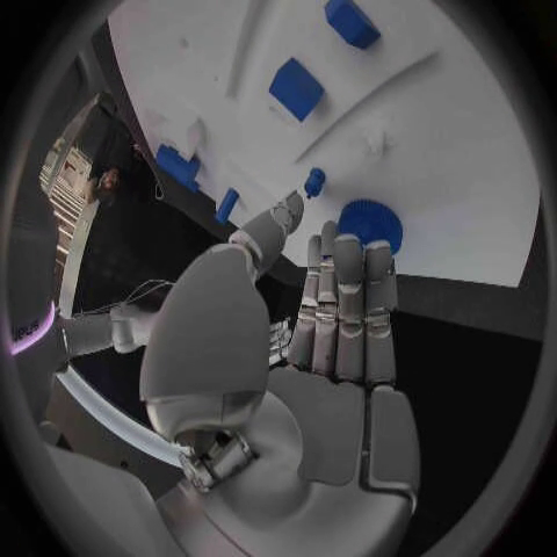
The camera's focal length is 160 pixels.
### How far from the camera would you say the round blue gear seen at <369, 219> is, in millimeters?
108 mm

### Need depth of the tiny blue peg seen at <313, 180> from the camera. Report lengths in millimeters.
111 mm

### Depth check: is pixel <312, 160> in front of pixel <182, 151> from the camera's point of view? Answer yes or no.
Yes

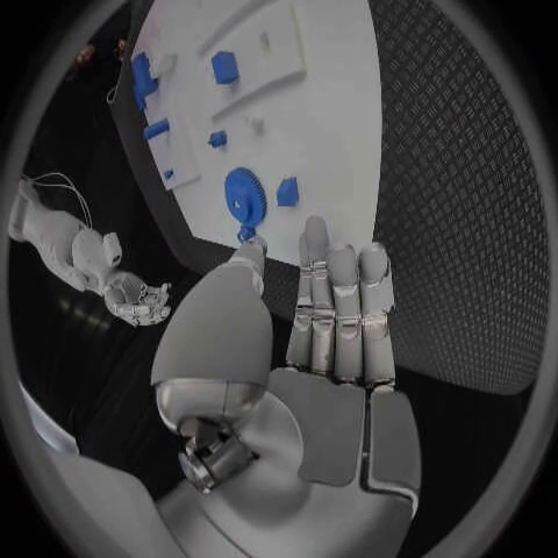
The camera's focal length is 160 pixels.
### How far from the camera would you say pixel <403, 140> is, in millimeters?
72 mm

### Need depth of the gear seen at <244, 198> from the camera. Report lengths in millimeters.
159 mm

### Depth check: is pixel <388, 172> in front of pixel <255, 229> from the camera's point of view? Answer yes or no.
Yes

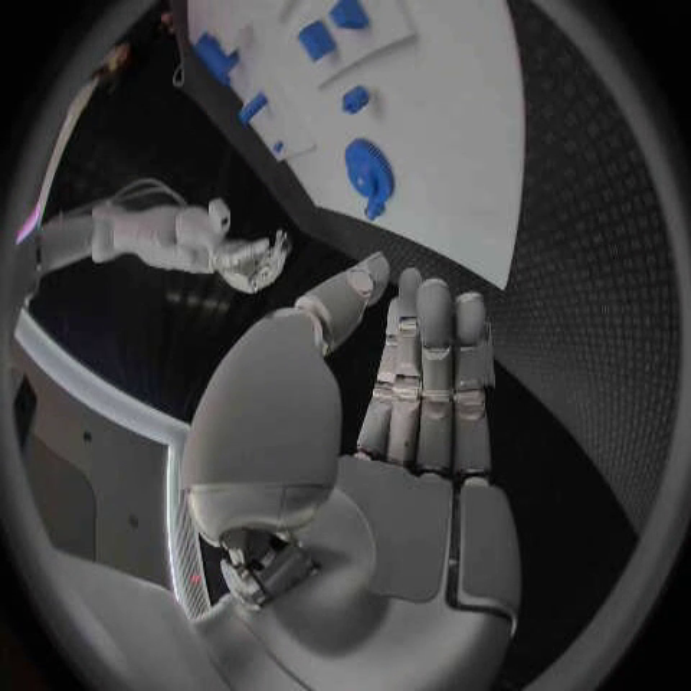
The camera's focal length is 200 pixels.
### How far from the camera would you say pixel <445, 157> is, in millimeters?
103 mm

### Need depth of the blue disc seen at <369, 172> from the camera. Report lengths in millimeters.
158 mm

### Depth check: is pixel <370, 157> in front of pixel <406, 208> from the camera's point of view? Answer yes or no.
Yes

